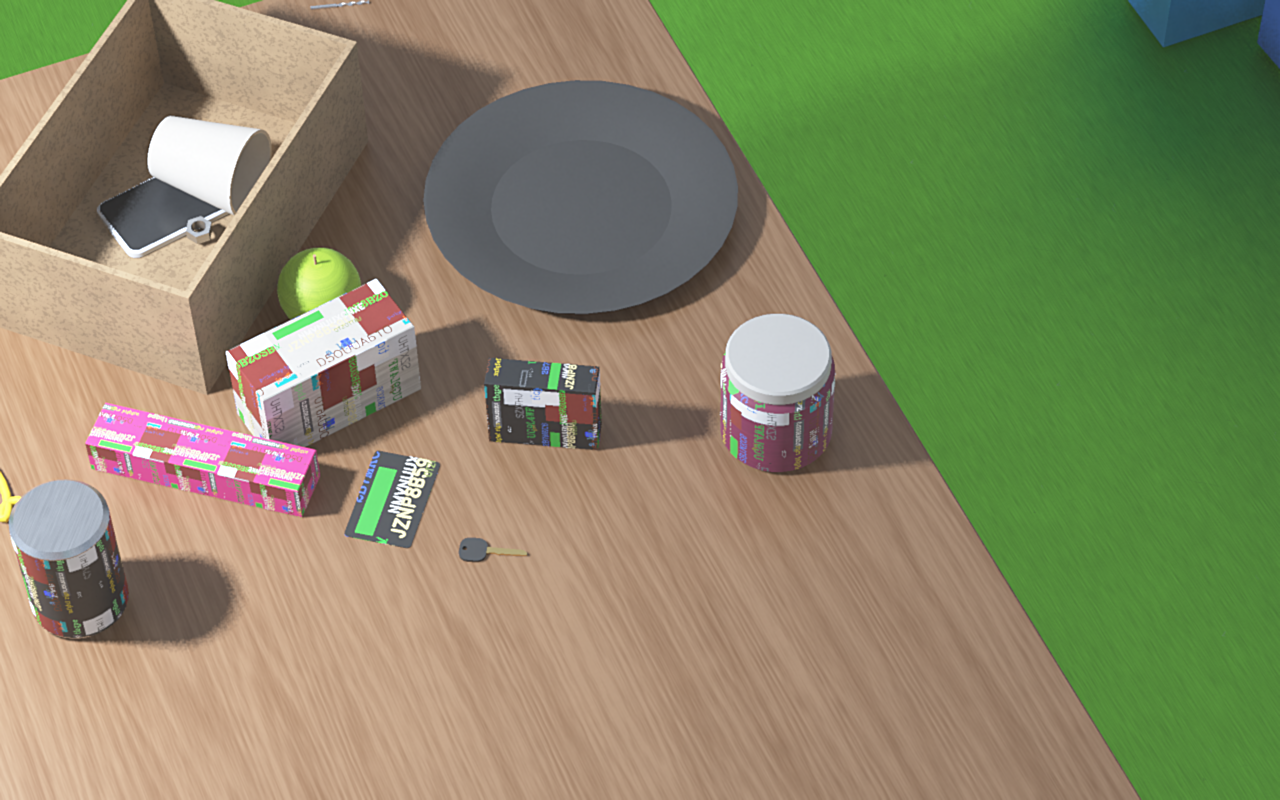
How far back from the lens is point <273, 93>?

2.70 m

In this image, is point <447, 418> over 3.2 m away from the camera? (yes/no)

no

Need depth of the plate at <580, 196> from the camera.

2.66 m

How far away from the viewer does the cup at <209, 159> sit?

2.60 m

